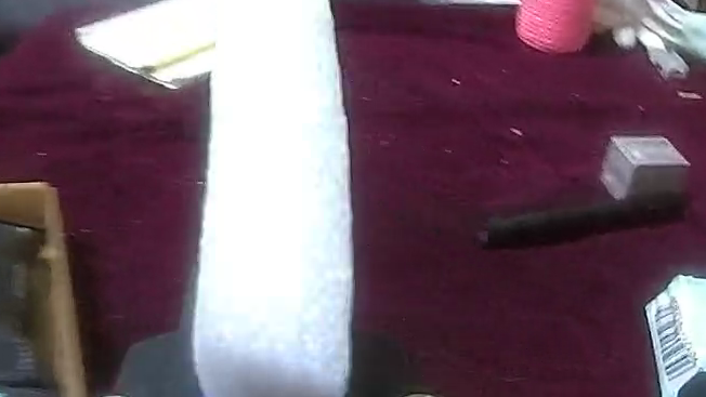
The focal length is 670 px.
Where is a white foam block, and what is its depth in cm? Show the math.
Location: (274, 181)
Opposite edges: (204, 166), (349, 173)
Size in pixels = sqrt((349 - 204)^2 + (173 - 166)^2) = 145 px
Physical size ≈ 1.8 cm
Depth = focal length * physical size / size in pixels = 670 * 1.8 / 145 = 8.3 cm
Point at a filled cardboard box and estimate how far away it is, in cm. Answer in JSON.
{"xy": [52, 246], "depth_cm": 31.0}
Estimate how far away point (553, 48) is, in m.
0.624
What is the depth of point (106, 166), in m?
0.440
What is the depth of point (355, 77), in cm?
57.4
